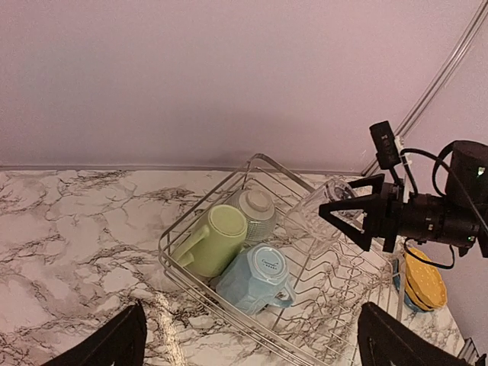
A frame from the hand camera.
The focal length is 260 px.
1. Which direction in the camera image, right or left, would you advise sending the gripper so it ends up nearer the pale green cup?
Left
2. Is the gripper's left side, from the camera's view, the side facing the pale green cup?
Yes
